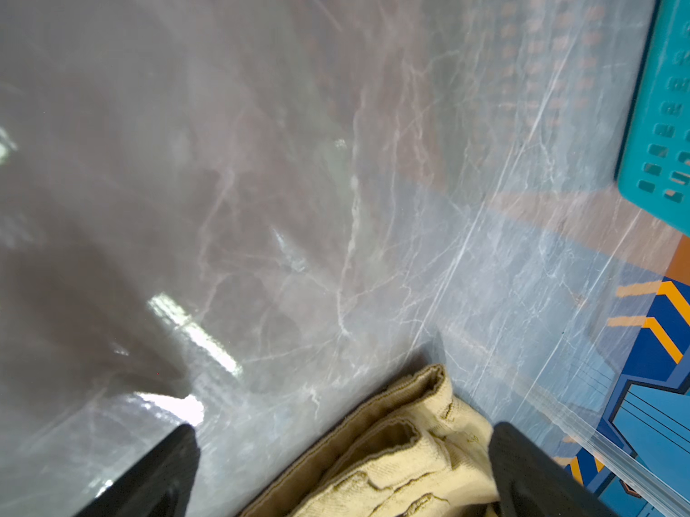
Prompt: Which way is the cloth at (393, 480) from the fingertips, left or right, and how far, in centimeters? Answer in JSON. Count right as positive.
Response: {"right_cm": 2.5}

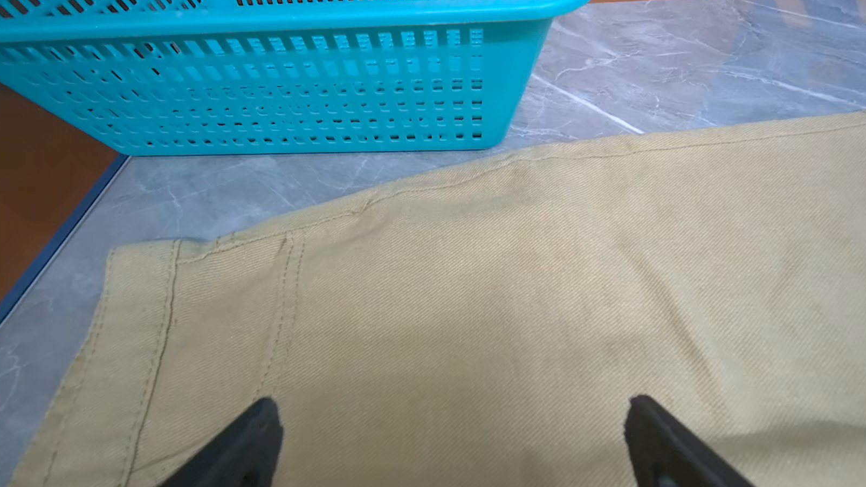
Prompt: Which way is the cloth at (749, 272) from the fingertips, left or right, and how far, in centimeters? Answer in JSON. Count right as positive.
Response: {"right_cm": 15.0}

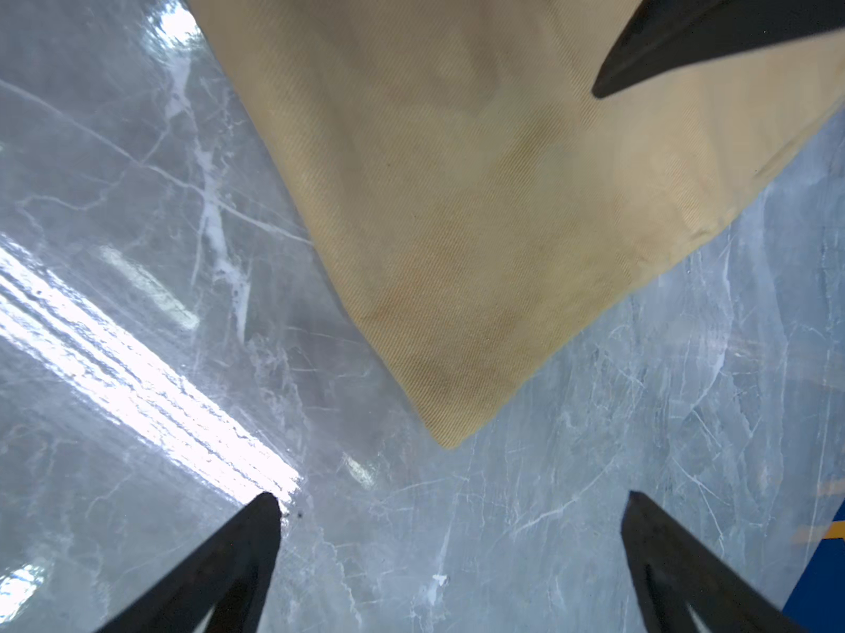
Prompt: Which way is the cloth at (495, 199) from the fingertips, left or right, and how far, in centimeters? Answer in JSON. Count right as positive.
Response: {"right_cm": 2.0}

